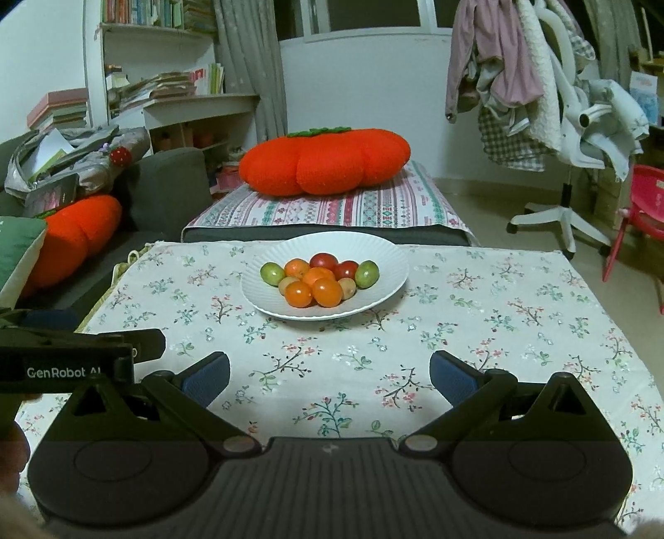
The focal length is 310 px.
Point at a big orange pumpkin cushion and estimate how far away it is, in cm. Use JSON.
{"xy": [326, 163], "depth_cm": 51.2}
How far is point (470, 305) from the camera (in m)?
0.367
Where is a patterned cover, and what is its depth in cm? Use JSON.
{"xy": [517, 311], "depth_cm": 34.6}
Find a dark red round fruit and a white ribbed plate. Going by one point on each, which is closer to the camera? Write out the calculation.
Dark red round fruit: at (323, 259), depth ≈ 41.5 cm
White ribbed plate: at (347, 246), depth ≈ 46.4 cm
Compare the depths: 41.5 < 46.4
Closer: dark red round fruit
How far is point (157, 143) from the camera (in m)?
1.377
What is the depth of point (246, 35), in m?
1.412
